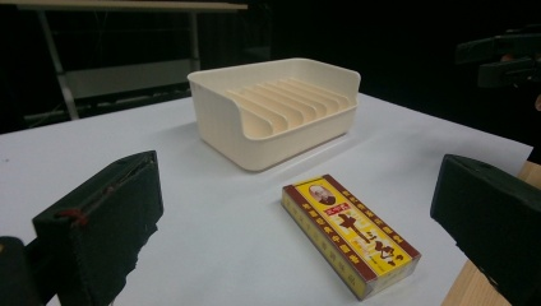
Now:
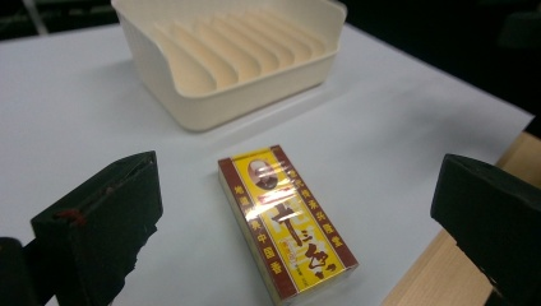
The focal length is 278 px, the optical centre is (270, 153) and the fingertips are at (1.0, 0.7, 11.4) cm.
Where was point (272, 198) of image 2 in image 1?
[335, 210]
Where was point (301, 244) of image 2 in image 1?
[369, 241]
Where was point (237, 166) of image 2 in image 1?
[300, 190]
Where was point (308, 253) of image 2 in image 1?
[377, 247]
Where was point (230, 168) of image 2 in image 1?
[294, 192]
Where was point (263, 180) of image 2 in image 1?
[324, 198]
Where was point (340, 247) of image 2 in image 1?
[401, 243]
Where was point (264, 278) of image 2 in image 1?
[342, 273]
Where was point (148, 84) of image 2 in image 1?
[208, 139]
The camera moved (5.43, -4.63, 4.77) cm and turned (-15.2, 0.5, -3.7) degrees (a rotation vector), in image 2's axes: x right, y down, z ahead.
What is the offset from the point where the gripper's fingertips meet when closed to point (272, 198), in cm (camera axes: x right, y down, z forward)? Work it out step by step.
Same point in image 1: (335, 210)
Lens distortion: small
With the camera's turn undone = (335, 210) rotated by (15.2, -0.5, 3.7) degrees = (330, 139)
Parallax in y = 139 - 198 = -59 px
Pixels from centre = 139 - 153 = -14 px
Depth = (focal length * move down - pixels from centre * move ahead) / parallax = (278 * (-4.63) - (-14) * 4.77) / (-59) = (-1287.14 - (-66.78)) / (-59) = -1220.36 / (-59) = 20.7 cm
Right of the camera = (x - centre x) * depth / focal length = (272 - 270) * 20.7 / 278 = 0.1 cm
Down from the camera = (y - centre y) * depth / focal length = (198 - 153) * 20.7 / 278 = 3.4 cm
Offset = (right, down, depth) - fingertips = (0.1, 3.4, 20.7) - (1.0, 0.7, 11.4) = (-0.9, 2.7, 9.3) cm
Between the fingers? no
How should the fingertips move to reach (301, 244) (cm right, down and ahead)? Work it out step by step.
Same point in image 1: (369, 241)
Lens distortion: small
With the camera's turn undone = (369, 241) rotated by (15.2, -0.5, 3.7) degrees = (358, 170)
Parallax in y = 170 - 244 = -74 px
Pixels from centre = 170 - 153 = 17 px
Depth = (focal length * move down - pixels from centre * move ahead) / parallax = (278 * (-4.63) - 17 * 4.77) / (-74) = (-1287.14 - 81.09) / (-74) = -1368.23 / (-74) = 18.5 cm
Right of the camera = (x - centre x) * depth / focal length = (301 - 270) * 18.5 / 278 = 2.1 cm
Down from the camera = (y - centre y) * depth / focal length = (244 - 153) * 18.5 / 278 = 6.1 cm
Offset = (right, down, depth) - fingertips = (2.1, 6.1, 18.5) - (1.0, 0.7, 11.4) = (1.1, 5.4, 7.1) cm
Between the fingers? no
